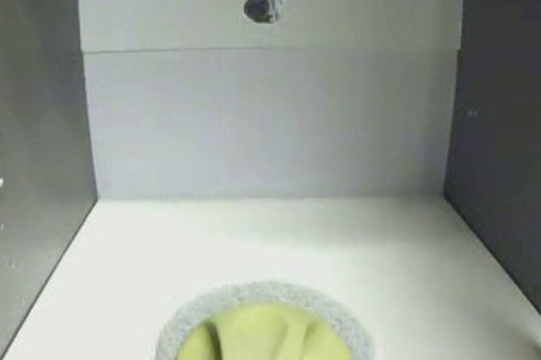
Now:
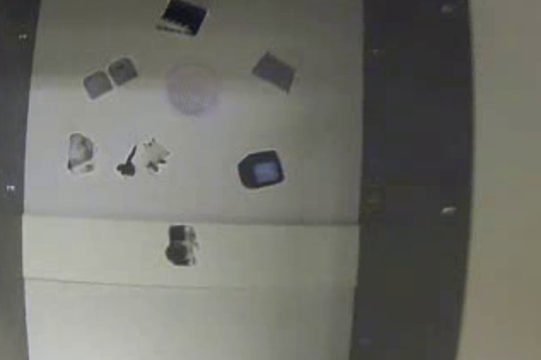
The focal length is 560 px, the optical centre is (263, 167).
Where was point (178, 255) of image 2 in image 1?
[258, 10]
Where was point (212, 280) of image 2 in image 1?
[299, 39]
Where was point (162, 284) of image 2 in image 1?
[242, 45]
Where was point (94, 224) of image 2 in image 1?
out of view
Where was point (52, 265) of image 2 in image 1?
[116, 38]
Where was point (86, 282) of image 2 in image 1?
[155, 54]
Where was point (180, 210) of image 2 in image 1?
out of view
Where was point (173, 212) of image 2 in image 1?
out of view
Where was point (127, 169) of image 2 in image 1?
out of view
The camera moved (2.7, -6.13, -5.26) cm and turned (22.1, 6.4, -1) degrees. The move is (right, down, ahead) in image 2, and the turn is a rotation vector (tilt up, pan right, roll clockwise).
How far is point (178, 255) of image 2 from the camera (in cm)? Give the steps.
Same point in image 1: (258, 10)
Lens distortion: too large to triangulate
Estimated depth: about 54.3 cm
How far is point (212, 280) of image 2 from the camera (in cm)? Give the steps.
Same point in image 1: (299, 39)
Lens distortion: too large to triangulate
Estimated depth: about 54.6 cm
